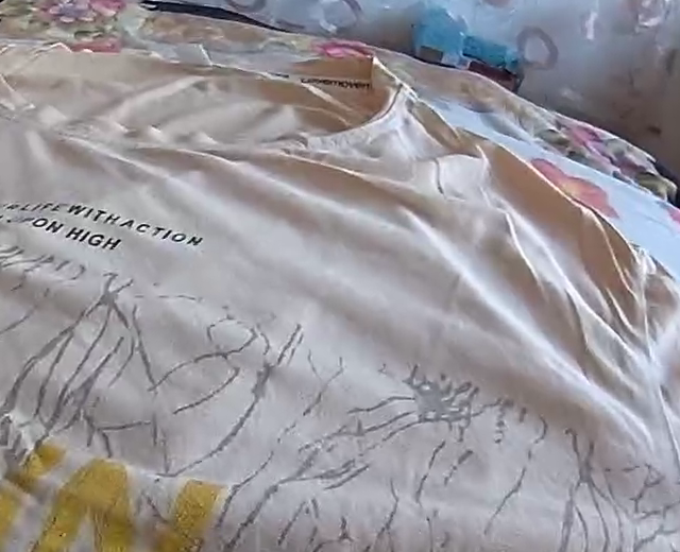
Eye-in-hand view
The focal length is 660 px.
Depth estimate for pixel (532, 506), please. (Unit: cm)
16.0 cm
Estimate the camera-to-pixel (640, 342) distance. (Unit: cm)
24.0 cm
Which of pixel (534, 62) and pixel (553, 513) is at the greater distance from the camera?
pixel (534, 62)
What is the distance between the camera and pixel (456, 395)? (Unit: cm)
18.8 cm
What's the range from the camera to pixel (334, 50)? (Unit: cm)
132.7 cm
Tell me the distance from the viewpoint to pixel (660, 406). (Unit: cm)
21.1 cm
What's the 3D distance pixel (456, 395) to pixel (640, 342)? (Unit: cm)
10.1 cm
